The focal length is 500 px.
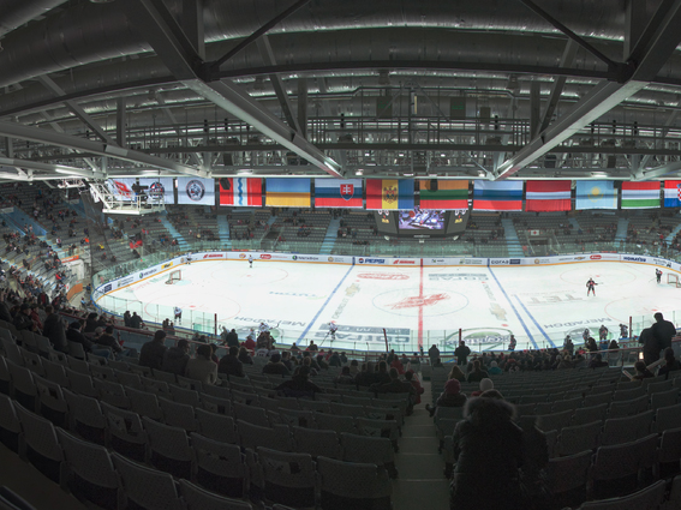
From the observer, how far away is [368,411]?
634cm

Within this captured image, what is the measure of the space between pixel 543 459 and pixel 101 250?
39135mm

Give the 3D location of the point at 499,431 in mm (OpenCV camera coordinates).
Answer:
(911, 1014, 2767)

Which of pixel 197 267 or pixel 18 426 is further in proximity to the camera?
pixel 197 267

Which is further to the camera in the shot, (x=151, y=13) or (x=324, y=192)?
(x=324, y=192)

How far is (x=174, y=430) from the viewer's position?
175 inches

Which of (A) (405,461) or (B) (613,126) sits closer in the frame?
(A) (405,461)

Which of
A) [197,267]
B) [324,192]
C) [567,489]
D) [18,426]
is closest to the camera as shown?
[567,489]

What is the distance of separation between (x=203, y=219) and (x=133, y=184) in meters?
15.4

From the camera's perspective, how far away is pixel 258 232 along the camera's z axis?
44.1 m

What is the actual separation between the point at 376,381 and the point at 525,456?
5858 mm

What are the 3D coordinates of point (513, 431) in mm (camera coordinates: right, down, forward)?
(988, 1010, 2738)

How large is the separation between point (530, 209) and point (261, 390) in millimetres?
20226

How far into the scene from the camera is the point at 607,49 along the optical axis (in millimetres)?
7773

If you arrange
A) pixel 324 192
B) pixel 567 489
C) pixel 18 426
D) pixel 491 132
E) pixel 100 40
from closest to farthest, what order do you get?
pixel 567 489, pixel 18 426, pixel 100 40, pixel 491 132, pixel 324 192

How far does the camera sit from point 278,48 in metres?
9.30

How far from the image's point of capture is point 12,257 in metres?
32.0

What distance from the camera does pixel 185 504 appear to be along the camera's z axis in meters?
3.40

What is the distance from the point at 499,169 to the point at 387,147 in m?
6.39

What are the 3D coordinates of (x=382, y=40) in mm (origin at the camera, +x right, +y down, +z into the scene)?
(763, -3647, 8609)

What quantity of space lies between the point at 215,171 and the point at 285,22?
16.1 m

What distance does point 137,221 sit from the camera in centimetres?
4578

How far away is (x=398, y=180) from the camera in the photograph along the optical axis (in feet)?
88.2
